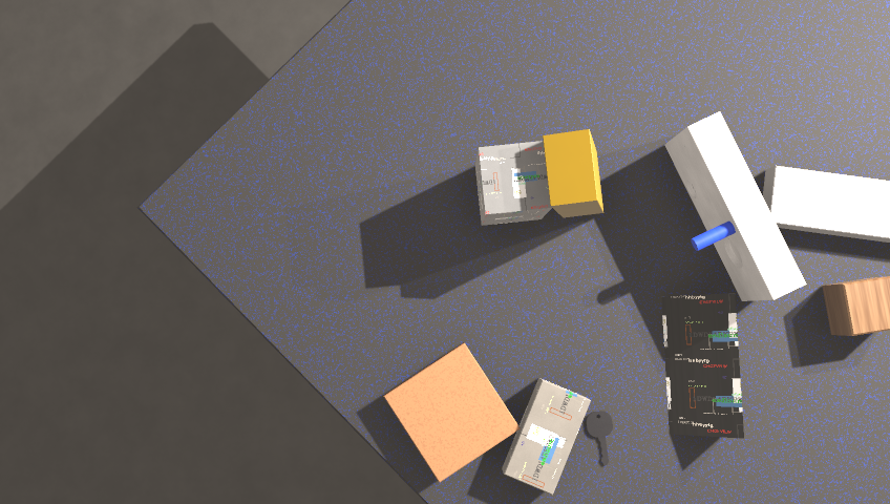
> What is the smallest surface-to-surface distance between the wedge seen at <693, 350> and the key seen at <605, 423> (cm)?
5 centimetres
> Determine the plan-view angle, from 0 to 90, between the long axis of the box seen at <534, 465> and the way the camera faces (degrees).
26°
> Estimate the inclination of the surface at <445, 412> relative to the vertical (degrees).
90°
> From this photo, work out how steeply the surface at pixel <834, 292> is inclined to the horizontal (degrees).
90°
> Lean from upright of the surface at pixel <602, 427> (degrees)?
90°
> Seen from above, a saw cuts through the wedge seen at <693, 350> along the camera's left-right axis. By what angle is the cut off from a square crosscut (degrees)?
1°
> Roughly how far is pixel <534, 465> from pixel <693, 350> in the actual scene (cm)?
19 centimetres
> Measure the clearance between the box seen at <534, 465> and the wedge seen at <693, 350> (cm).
8 centimetres
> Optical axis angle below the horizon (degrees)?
86°
